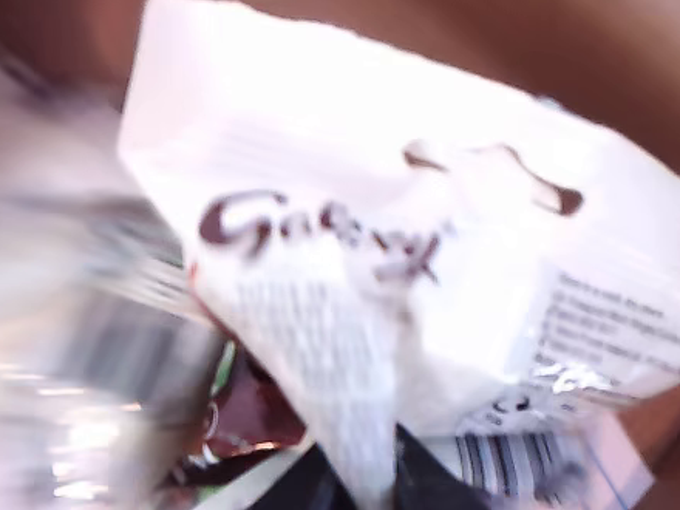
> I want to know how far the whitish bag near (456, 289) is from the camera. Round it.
It's roughly 5 inches from the lens.
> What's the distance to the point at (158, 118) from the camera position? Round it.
Around 5 inches.
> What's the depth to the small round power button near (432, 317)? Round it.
I can't answer that: there isn't a small round power button in the photo.
